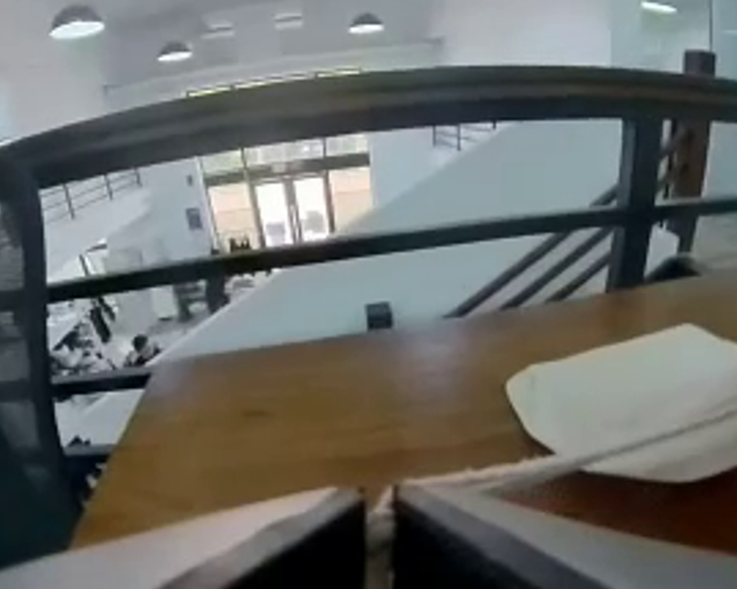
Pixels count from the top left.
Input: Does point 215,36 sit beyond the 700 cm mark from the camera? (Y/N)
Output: N
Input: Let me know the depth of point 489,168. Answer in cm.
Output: Depth: 205.5 cm.
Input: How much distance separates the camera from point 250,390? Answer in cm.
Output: It's roughly 39.4 cm from the lens.
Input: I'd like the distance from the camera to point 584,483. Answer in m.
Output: Maybe 0.246 m.
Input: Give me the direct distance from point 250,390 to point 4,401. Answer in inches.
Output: Straight line: 11.8 in.
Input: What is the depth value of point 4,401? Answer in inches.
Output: Point 4,401 sits about 14.8 in away.
